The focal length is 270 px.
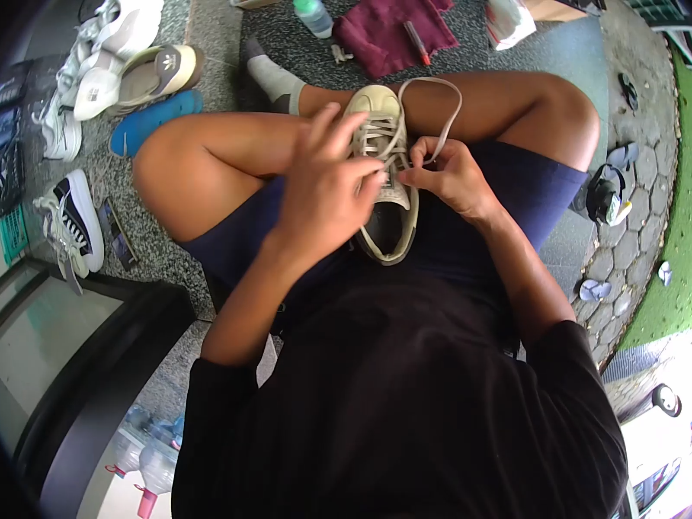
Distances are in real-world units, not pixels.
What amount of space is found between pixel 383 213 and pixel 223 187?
0.733 ft

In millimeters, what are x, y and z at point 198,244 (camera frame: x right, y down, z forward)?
(-210, -21, 334)

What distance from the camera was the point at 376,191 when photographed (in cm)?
28.3

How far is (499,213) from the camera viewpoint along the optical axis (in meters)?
0.266

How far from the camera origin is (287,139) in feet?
0.992

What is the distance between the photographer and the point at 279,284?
0.268 m

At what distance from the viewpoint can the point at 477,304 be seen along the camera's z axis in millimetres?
337

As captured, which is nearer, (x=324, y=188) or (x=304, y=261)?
(x=324, y=188)

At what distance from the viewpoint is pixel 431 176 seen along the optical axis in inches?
10.76

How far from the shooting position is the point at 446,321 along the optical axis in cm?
28.5

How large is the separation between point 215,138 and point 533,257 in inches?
16.73

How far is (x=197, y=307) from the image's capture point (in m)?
0.475

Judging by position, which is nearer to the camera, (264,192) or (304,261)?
(304,261)

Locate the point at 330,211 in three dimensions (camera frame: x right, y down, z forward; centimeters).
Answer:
(-1.4, -4.4, 24.3)

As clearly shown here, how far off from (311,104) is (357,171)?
0.775 feet

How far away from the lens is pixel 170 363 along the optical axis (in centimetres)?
61.6

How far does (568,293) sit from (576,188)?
2.198 ft

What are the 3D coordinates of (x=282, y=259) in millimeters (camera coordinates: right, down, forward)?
(-63, 0, 257)

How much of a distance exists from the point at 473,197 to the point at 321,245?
0.571ft

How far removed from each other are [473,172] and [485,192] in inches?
1.07
